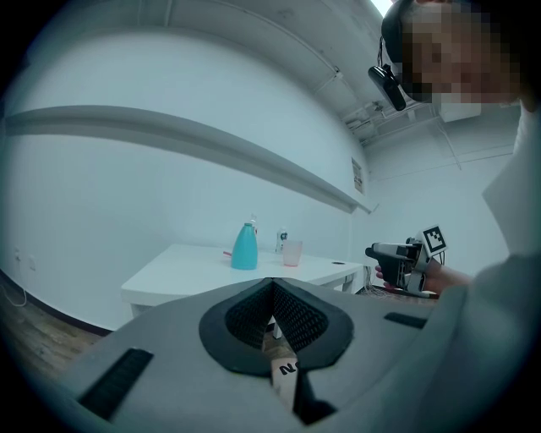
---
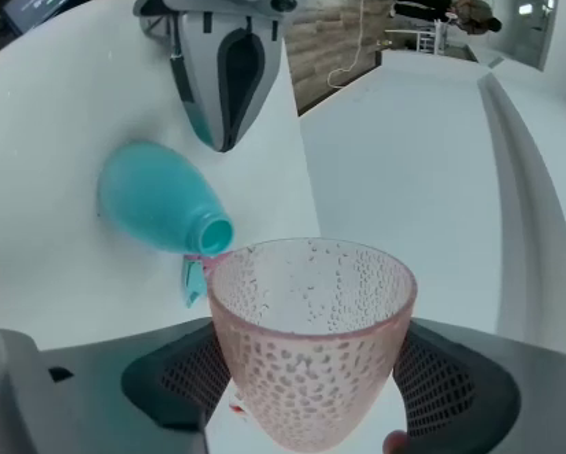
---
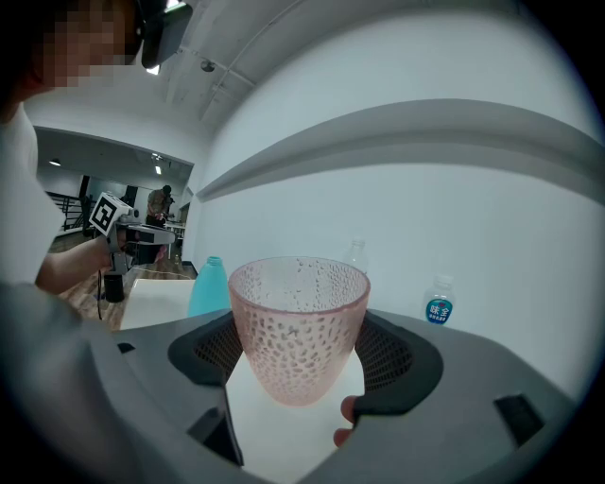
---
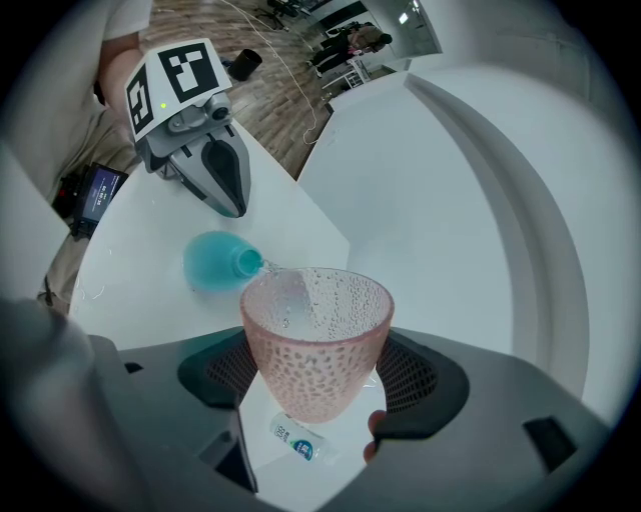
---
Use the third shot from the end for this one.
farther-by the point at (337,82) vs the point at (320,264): 166.2 cm.
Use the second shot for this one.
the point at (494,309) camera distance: 38.5 cm.
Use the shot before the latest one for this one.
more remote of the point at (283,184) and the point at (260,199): The point at (260,199).
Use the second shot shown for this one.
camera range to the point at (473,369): 3.5 cm.
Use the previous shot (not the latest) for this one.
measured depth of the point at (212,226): 188.9 cm.
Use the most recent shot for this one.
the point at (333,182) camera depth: 103.8 cm.
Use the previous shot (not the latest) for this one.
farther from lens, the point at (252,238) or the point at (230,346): The point at (252,238).
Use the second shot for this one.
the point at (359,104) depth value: 141.7 cm.
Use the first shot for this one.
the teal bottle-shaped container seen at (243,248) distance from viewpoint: 36.3 cm.
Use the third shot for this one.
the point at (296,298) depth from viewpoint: 10.4 cm.
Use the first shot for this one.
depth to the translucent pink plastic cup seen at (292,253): 45.9 cm.
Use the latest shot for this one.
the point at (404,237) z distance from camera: 55.6 cm.
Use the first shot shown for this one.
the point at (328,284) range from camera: 37.1 cm.
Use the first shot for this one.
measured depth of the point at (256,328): 7.7 cm.
